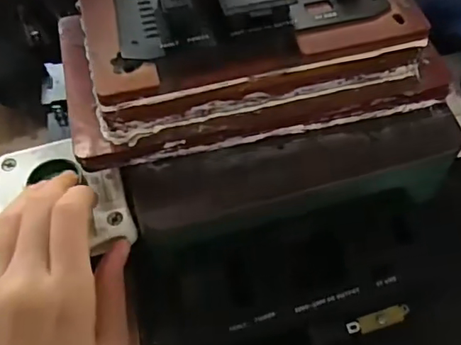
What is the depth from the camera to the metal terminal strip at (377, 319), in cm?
30.2
